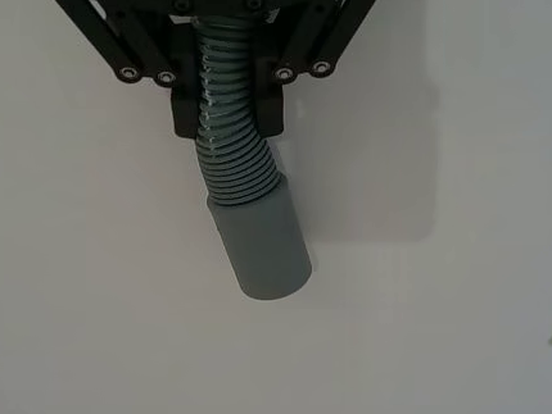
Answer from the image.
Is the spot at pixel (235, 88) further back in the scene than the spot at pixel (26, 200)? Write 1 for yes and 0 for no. 0
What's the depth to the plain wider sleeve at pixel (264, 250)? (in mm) 179 millimetres
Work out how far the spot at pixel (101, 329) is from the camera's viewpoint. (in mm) 246 millimetres
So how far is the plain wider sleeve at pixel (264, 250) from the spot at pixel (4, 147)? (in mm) 124 millimetres
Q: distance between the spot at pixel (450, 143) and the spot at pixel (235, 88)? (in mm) 87 millimetres
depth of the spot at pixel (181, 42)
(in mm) 145 millimetres
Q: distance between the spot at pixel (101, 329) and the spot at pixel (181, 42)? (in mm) 160 millimetres
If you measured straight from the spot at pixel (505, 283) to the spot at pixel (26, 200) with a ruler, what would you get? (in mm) 209 millimetres
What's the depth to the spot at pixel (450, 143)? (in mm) 192 millimetres
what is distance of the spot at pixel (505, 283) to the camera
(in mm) 215 millimetres
